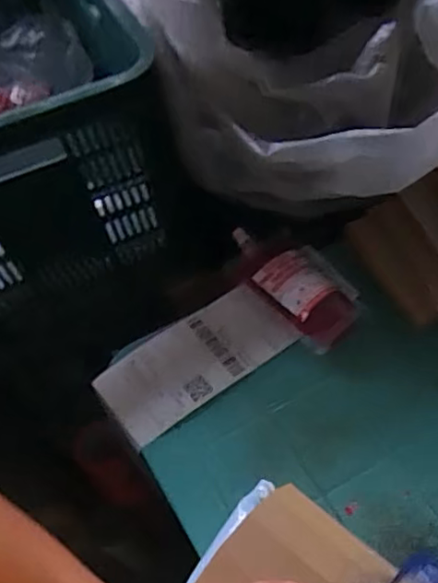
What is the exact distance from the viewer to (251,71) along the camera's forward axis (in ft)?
2.075

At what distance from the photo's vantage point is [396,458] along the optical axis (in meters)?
0.557

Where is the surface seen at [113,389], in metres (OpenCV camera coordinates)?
(-0.111, 0.109, 0.645)

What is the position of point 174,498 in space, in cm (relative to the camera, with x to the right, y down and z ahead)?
(-4.6, 21.0, 57.4)

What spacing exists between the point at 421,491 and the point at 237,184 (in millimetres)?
383

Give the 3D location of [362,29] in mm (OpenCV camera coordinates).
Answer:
(148, -249, 641)

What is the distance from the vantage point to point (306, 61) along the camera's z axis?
632mm

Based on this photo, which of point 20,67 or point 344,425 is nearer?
point 344,425

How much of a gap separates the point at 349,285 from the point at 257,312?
10.8 cm

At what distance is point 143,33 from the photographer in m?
0.723

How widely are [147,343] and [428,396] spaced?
12.27 inches

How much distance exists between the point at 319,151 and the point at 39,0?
63.4cm

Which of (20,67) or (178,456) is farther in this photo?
(20,67)

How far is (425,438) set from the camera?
1.855ft

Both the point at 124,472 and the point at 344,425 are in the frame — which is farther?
the point at 124,472

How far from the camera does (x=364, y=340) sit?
2.072 ft

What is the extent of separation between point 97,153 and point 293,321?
0.908 ft

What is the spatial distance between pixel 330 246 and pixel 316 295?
3.99 inches

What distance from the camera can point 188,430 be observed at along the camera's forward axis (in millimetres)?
611

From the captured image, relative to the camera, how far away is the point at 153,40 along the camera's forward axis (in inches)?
28.40

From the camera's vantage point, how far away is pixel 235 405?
618 millimetres

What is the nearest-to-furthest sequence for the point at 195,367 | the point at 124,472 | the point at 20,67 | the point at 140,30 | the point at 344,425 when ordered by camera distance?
1. the point at 344,425
2. the point at 195,367
3. the point at 140,30
4. the point at 124,472
5. the point at 20,67

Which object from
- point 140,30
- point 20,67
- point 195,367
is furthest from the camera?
point 20,67
